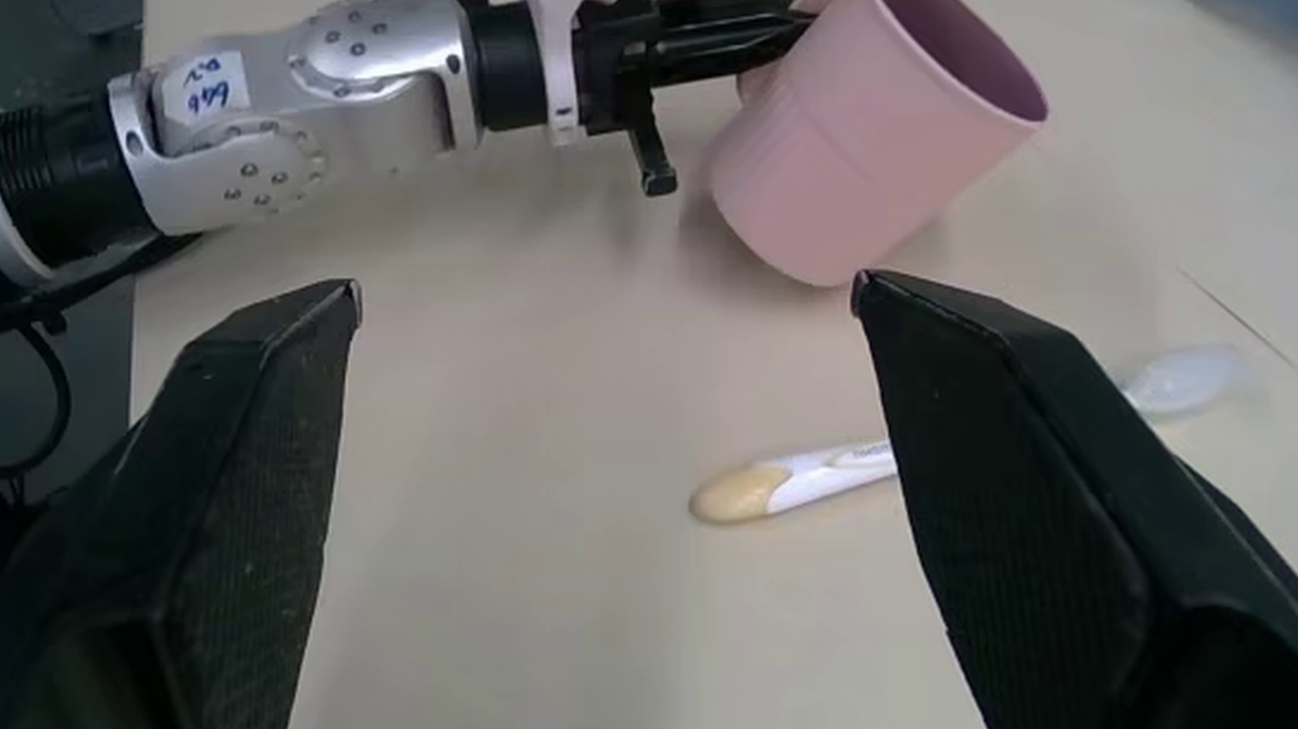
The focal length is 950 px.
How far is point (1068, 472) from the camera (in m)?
0.06
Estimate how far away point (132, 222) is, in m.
0.31
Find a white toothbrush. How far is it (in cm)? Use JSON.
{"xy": [1189, 379], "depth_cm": 32.5}
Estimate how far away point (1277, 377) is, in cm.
32.4
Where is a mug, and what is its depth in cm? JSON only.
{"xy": [899, 101], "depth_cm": 28.8}
